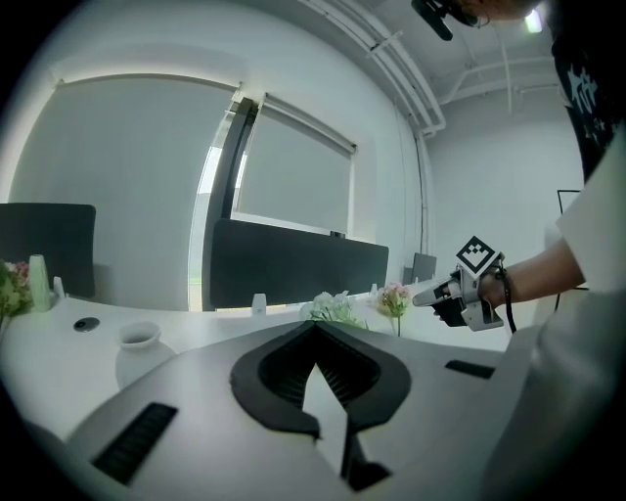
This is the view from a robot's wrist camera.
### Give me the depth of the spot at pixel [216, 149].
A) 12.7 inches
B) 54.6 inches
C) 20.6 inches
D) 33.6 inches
C) 20.6 inches

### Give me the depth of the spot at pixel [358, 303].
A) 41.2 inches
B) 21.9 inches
B) 21.9 inches

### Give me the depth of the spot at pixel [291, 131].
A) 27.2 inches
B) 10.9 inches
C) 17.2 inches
A) 27.2 inches

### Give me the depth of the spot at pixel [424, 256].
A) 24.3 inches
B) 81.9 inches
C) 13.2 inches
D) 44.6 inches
D) 44.6 inches

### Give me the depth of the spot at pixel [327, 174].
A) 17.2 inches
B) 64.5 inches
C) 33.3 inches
C) 33.3 inches

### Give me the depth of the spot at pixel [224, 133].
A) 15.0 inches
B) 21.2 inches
B) 21.2 inches

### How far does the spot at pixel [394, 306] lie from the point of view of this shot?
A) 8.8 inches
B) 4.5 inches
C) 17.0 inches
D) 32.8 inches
C) 17.0 inches

